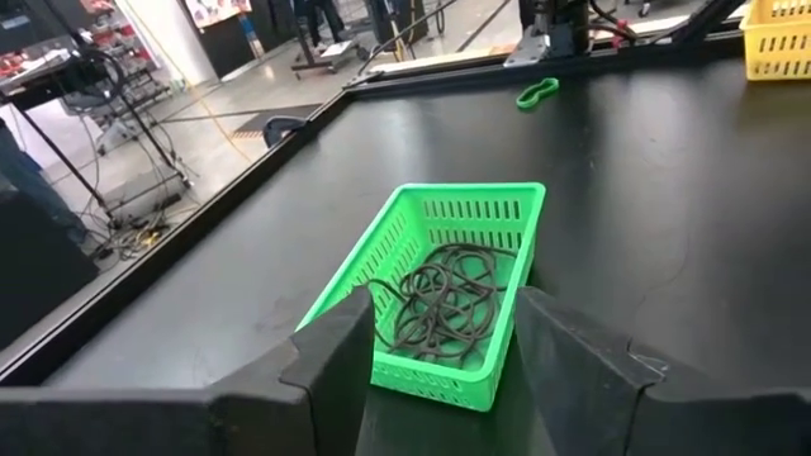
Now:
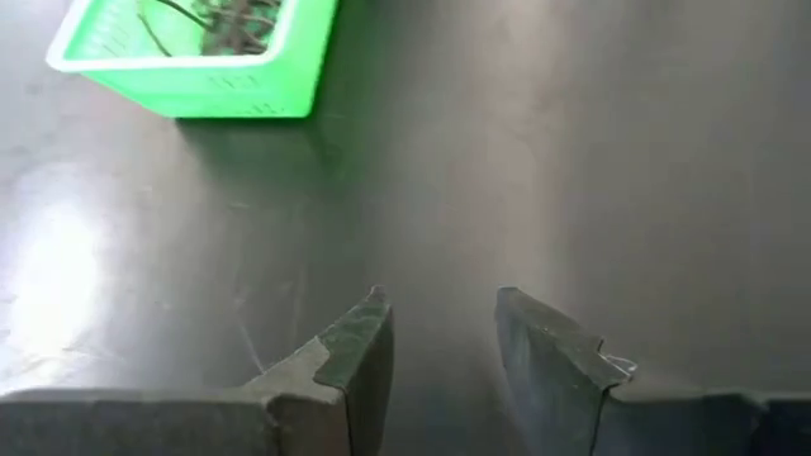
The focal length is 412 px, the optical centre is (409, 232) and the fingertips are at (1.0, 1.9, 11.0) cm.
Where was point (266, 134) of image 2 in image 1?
[447, 415]
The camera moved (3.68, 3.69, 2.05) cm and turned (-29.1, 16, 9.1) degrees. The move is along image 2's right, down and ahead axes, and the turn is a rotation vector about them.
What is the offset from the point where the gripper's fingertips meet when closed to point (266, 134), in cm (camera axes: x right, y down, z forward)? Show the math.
In image 1: (447, 415)
Lens distortion: small
Corrected for the turn = (447, 415) rotated by (29.1, -16, -9.1) degrees = (341, 196)
Disparity in x = 341 − 266 = 75 px
Pixels from centre = 341 − 409 = -68 px
Depth = (focal length × move right − pixels from centre × move ahead) ÷ disparity = (412 × 3.68 − (-68) × 2.05) ÷ 75 = (1516.16 − (-139.4)) ÷ 75 = 1655.56 ÷ 75 = 22.1 cm
Right of the camera = (x − centre x) × depth ÷ focal length = (266 − 409) × 22.1 ÷ 412 = -7.7 cm
Down from the camera = (y − centre y) × depth ÷ focal length = (134 − 232) × 22.1 ÷ 412 = -5.3 cm
Offset = (right, down, depth) − fingertips = (-7.7, -5.3, 22.1) − (1.0, 1.9, 11.0) = (-8.7, -7.2, 11.1) cm
Between the fingers? no
